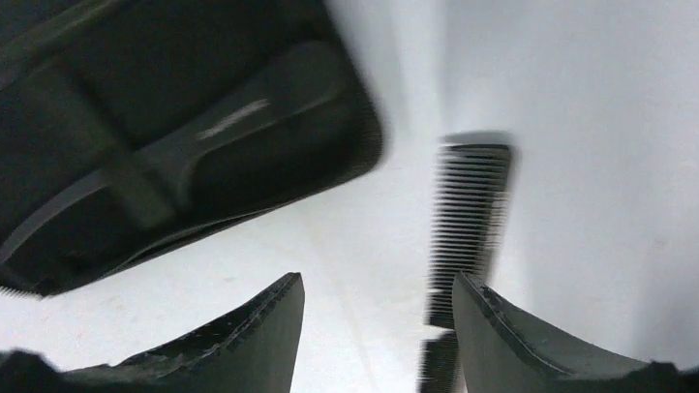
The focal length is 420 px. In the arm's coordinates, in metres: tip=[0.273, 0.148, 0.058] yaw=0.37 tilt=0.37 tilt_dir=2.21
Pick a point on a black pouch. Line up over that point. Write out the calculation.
Black pouch: pixel (168, 115)
Going straight down, the gripper lands at: (388, 219)
Error right in the image ≈ -0.086 m
Error up in the image ≈ 0.049 m
Image right, in the arm's axes = (cos(yaw), sin(yaw)) = (cos(0.37), sin(0.37)) = (0.932, 0.362)
Image up, in the arm's axes = (-sin(yaw), cos(yaw)) = (-0.362, 0.932)
Move = error right × image right + error up × image up = -0.086 × (0.932, 0.362) + 0.049 × (-0.362, 0.932) = (-0.098, 0.015) m
Goal = tip + move = (0.273, 0.148) + (-0.098, 0.015) = (0.175, 0.163) m
Length of the move = √((-0.098)² + 0.015²) = 0.099 m
Lined up to begin with (within 0.02 m)? 0.099 ≥ 0.02, so no
